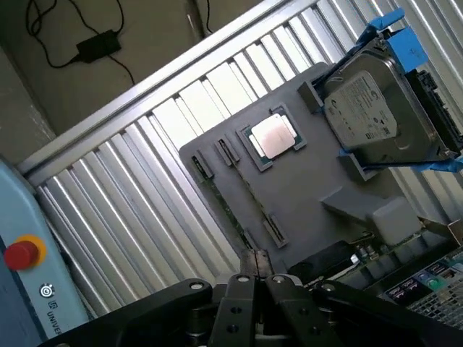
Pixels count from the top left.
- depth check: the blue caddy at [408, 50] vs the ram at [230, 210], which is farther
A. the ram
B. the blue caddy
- A.
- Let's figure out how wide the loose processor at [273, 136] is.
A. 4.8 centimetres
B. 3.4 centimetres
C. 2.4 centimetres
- A.
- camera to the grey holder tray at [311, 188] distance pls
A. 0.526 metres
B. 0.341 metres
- B.
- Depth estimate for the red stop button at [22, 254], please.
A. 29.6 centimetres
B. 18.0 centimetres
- A.
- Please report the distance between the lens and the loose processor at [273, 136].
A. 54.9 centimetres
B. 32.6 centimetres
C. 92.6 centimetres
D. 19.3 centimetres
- B.
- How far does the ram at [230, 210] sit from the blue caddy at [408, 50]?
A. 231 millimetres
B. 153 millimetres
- A.
